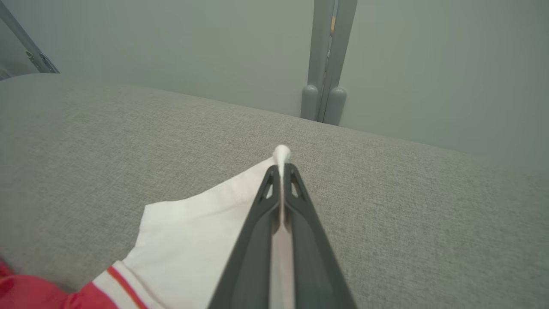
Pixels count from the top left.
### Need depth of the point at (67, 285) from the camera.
0.128 meters

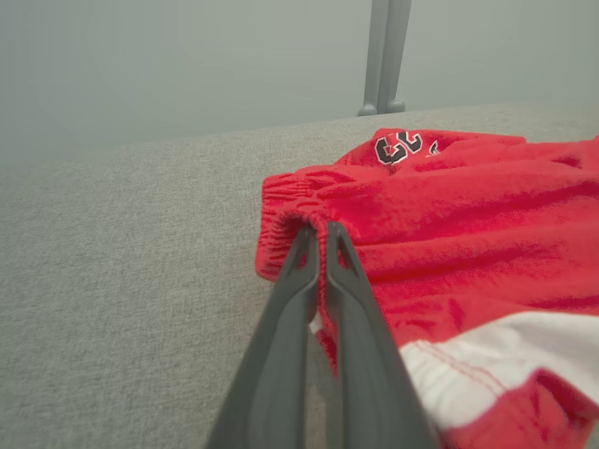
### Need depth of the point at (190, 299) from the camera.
0.150 meters

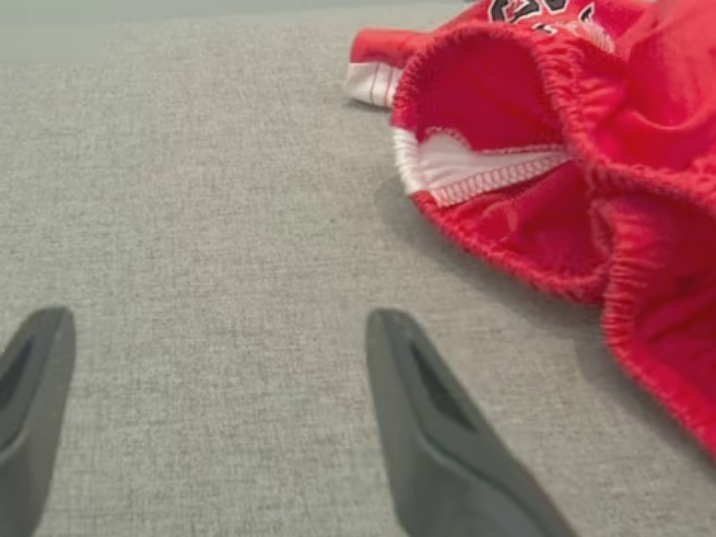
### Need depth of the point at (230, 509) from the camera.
0.165 meters

